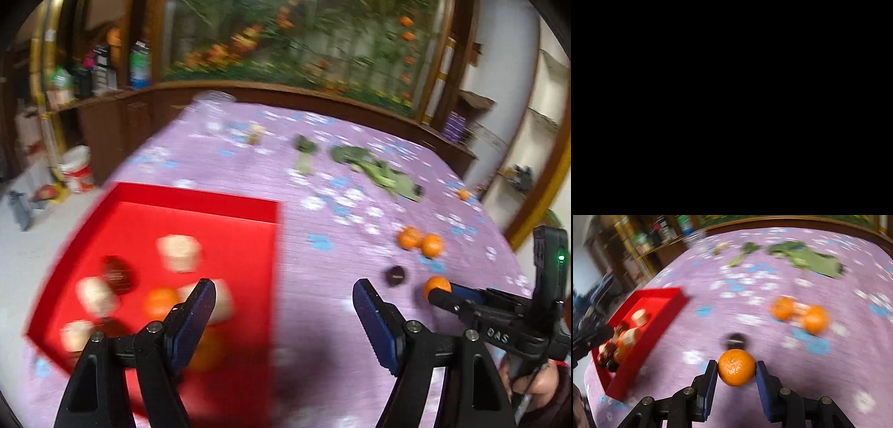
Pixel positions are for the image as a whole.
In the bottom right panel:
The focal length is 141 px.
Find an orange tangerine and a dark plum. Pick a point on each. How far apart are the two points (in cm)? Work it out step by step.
Orange tangerine: at (736, 367), depth ≈ 10.8 cm
Dark plum: at (736, 341), depth ≈ 15.6 cm
Difference across the image ≈ 1.6 cm
Depth difference = 15.6 − 10.8 = 4.8 cm
Total distance = √(difference across the image² + depth difference²) = √(1.6² + 4.8²) = 5.1 cm
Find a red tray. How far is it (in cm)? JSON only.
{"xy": [658, 316], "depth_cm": 20.9}
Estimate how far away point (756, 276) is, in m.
0.259
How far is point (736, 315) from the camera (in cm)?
20.6
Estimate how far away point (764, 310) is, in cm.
19.7
